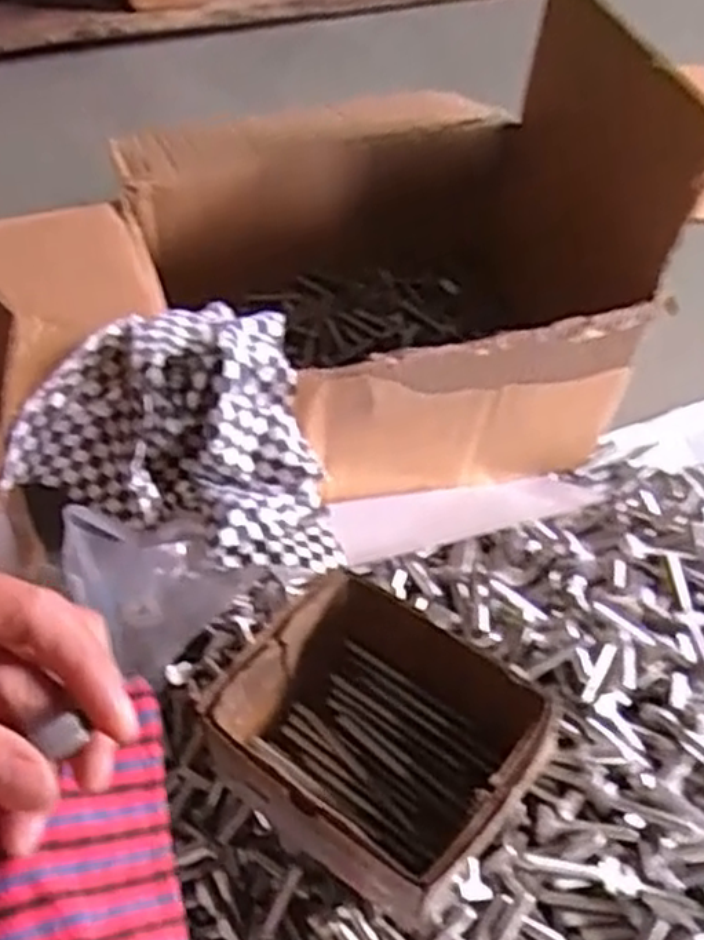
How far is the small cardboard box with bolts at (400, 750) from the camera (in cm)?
52.8
